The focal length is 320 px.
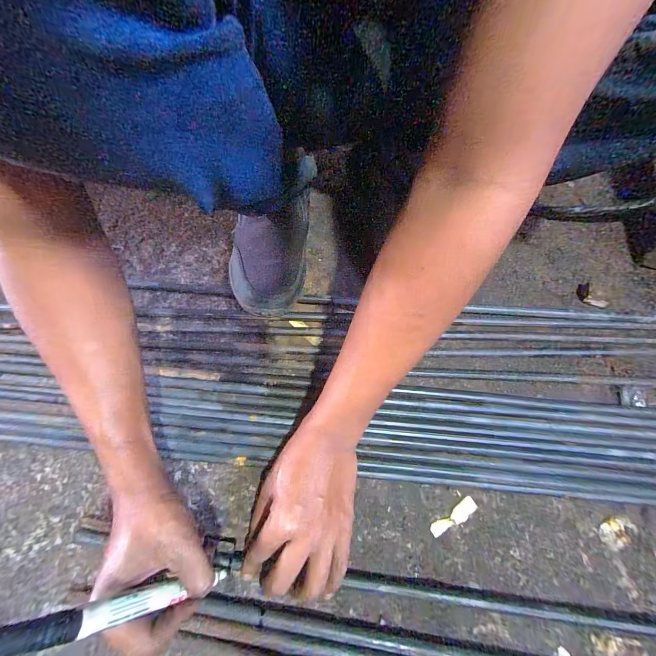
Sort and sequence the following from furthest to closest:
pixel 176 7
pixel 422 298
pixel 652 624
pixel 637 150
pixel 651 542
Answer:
pixel 637 150 → pixel 651 542 → pixel 652 624 → pixel 176 7 → pixel 422 298

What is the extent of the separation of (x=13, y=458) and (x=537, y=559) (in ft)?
1.779

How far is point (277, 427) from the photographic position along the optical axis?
1.097 ft

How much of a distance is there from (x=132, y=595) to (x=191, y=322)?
273 millimetres

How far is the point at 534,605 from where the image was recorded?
286 mm

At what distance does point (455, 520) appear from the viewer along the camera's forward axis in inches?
12.46

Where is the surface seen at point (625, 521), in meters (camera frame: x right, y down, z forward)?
(0.297, 0.193, 0.315)

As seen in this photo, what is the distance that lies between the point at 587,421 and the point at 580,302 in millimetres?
157

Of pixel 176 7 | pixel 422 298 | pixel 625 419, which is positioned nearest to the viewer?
pixel 422 298

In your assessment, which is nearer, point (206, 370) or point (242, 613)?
point (242, 613)

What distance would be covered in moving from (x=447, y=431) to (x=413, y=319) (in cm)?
17.5

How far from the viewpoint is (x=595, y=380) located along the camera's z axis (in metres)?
0.381

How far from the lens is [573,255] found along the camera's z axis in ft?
1.531

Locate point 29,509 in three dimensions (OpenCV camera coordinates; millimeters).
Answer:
(-296, 180, 314)

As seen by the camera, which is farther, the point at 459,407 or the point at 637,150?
the point at 637,150

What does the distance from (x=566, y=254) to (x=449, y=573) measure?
17.61 inches

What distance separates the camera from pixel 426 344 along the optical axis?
0.242m

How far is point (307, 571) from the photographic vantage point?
25.7 centimetres

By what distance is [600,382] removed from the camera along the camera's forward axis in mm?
381

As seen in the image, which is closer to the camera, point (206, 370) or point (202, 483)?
point (202, 483)

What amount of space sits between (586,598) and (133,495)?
16.08 inches

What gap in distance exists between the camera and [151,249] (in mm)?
468

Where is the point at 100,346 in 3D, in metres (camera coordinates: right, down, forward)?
(-0.197, 0.016, 0.274)
